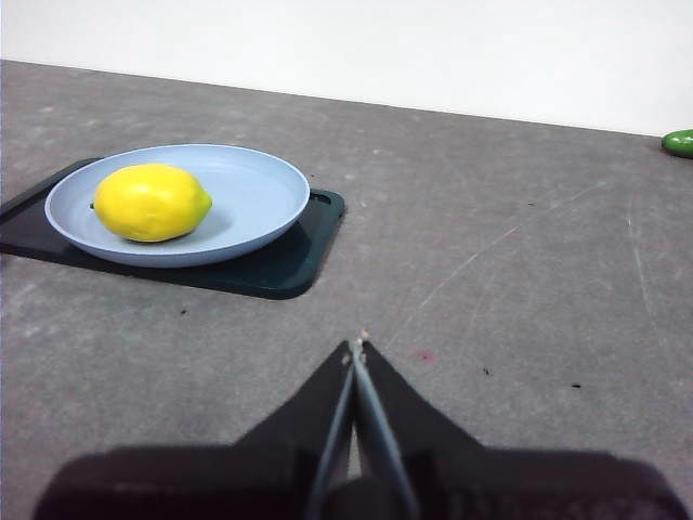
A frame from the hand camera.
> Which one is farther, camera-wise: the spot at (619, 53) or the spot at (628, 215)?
the spot at (619, 53)
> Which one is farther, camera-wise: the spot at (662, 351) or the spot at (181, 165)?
the spot at (181, 165)
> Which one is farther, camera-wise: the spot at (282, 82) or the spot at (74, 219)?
the spot at (282, 82)
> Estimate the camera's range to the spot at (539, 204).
approximately 19.6 inches
